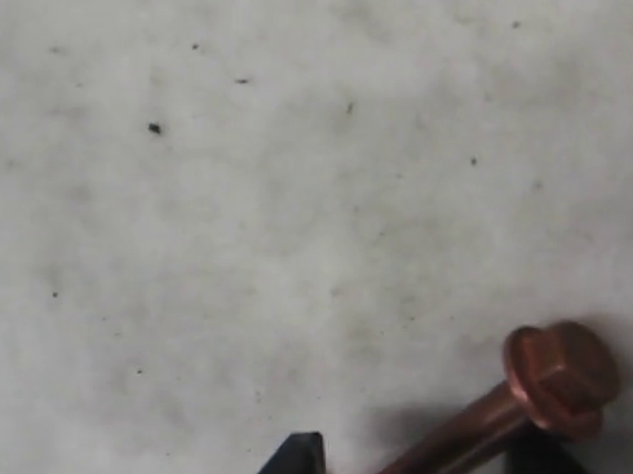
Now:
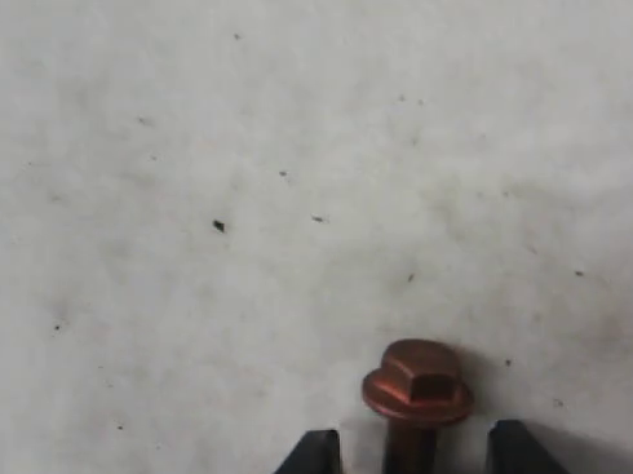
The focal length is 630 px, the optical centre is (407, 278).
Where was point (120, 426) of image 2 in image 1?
[139, 370]
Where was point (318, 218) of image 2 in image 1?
[242, 83]
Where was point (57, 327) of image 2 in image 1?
[55, 292]
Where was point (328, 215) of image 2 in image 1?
[250, 75]
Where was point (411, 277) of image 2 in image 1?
[350, 109]
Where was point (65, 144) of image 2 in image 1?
out of view
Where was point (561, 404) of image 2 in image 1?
[542, 190]
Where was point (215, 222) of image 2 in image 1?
[150, 127]
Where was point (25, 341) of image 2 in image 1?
[33, 316]
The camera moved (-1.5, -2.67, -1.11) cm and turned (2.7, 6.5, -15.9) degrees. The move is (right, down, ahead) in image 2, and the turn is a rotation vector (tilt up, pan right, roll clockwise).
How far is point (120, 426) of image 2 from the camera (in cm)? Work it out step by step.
Match in image 1: (139, 370)
Lens distortion: small
Without the rotation = (139, 370) rotated by (-2.7, -6.5, 15.9) degrees = (28, 314)
Parallax in y = 314 - 426 = -112 px
Pixels from centre = 314 - 278 = 36 px
Depth = (focal length * move down - pixels from centre * move ahead) / parallax = (630 * (-2.67) - 36 * (-1.11)) / (-112) = (-1682.1 - (-39.96)) / (-112) = -1642.14 / (-112) = 14.7 cm
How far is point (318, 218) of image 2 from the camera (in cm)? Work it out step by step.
Match in image 1: (242, 83)
Lens distortion: small
Without the rotation = (242, 83) rotated by (-2.7, -6.5, 15.9) degrees = (225, 61)
Parallax in y = 61 - 218 = -157 px
Pixels from centre = 61 - 278 = -217 px
Depth = (focal length * move down - pixels from centre * move ahead) / parallax = (630 * (-2.67) - (-217) * (-1.11)) / (-157) = (-1682.1 - 240.87) / (-157) = -1922.97 / (-157) = 12.2 cm
